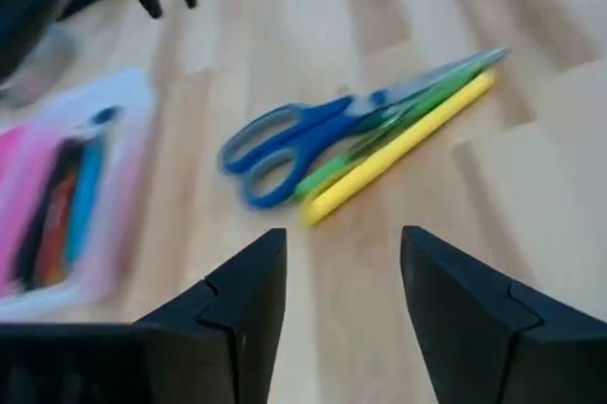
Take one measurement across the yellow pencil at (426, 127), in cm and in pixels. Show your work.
Actual size ≈ 13.5 cm
Opposite edges: (304, 217), (494, 78)
Size in the image = √((494 − 304)² + (217 − 78)²) = 235 px
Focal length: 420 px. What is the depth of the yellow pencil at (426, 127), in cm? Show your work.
Distance from the camera = focal length × actual size / size in the image = 420 × 13.5 / 235 = 24.1 cm
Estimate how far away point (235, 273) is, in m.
0.078
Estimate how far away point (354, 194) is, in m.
0.244
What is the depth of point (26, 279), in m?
0.312
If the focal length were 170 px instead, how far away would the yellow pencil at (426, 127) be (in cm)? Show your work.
Distance from the camera = focal length × actual size / size in the image = 170 × 13.5 / 235 = 9.8 cm
